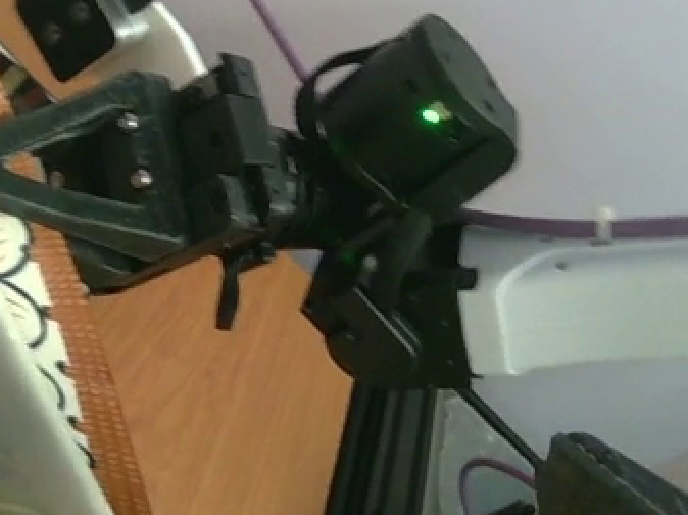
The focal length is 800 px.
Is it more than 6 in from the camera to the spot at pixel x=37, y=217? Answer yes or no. Yes
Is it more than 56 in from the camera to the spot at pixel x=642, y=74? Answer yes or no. No
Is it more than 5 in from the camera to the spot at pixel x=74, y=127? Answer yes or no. Yes
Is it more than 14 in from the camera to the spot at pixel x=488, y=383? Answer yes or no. Yes
